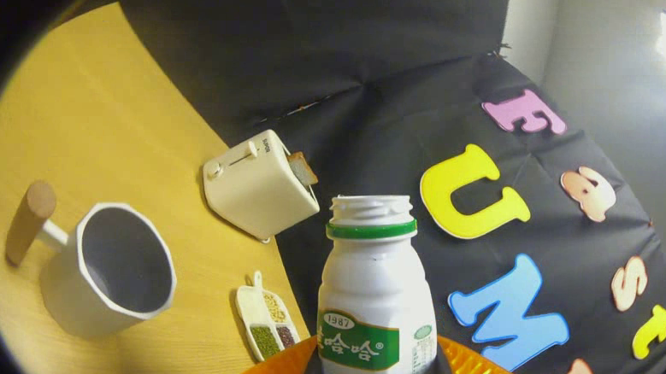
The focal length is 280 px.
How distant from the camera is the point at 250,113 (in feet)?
2.743

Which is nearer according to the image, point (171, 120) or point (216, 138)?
point (171, 120)

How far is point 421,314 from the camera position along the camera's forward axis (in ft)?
0.303

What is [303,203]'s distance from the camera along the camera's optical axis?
521mm

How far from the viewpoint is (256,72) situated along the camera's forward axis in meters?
0.718

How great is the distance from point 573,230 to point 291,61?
97.4 cm

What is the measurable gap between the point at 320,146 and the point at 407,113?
0.993ft

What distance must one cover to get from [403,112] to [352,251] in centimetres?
85.3

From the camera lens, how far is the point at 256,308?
359 mm

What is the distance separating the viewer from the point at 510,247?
604 millimetres

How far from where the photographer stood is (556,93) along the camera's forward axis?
3.814ft

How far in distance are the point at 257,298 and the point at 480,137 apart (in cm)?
78.8

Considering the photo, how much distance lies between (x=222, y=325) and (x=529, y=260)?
0.709 metres

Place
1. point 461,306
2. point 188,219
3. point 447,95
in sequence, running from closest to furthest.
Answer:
point 188,219 < point 461,306 < point 447,95

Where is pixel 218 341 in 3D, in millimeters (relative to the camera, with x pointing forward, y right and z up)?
(257, -143, -193)

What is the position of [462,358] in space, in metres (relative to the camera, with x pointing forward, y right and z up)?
(0.090, 0.054, -0.085)

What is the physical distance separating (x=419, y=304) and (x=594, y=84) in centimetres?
184.2

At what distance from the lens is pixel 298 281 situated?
2.288 feet

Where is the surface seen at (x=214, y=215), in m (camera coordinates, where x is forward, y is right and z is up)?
(0.452, -0.206, -0.048)

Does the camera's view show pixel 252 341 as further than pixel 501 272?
No

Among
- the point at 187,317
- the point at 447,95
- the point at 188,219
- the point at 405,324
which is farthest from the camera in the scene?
the point at 447,95

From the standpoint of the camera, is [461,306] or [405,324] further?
[461,306]

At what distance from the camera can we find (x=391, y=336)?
0.282ft
